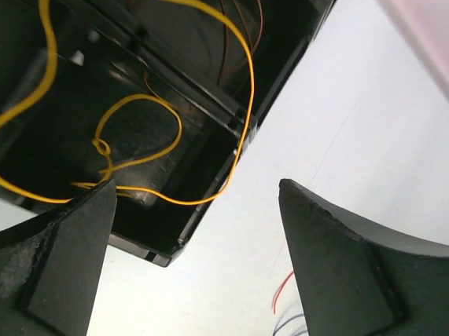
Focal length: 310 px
Measured horizontally, which side edge of the photo is a longer distance from the thin scratch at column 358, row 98: left or right? -> left
Would a gripper entering from the left border of the photo reach the thin scratch sooner than one entering from the right border? -> no
